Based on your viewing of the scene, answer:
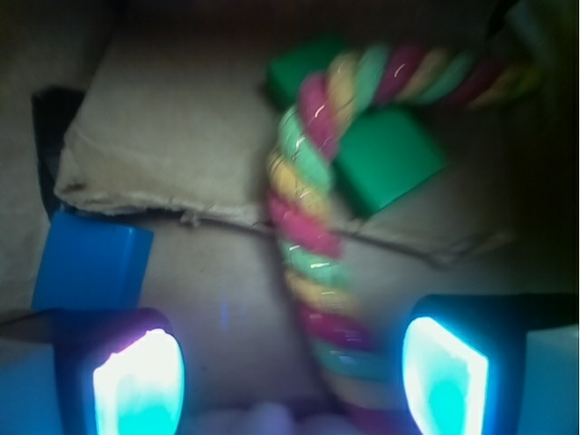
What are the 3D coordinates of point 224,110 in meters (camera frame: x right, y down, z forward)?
(-0.021, -0.045, 0.119)

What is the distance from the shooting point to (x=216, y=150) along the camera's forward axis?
116 mm

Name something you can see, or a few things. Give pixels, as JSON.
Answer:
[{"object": "blue block", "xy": [91, 263]}, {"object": "multicolored rope", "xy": [313, 227]}]

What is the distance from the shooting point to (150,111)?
0.377 ft

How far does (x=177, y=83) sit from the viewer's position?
0.12m

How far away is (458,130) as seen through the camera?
0.399ft

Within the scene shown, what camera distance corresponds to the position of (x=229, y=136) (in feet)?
0.39

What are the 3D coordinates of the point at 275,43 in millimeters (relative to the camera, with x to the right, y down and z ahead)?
(0, -77, 125)

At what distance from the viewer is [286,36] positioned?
0.12m

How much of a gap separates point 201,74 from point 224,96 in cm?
1.3

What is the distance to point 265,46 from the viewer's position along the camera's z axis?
0.12m

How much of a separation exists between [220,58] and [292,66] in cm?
3.2

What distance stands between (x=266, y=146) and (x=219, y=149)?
19 millimetres

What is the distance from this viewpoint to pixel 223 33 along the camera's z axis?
0.406 ft
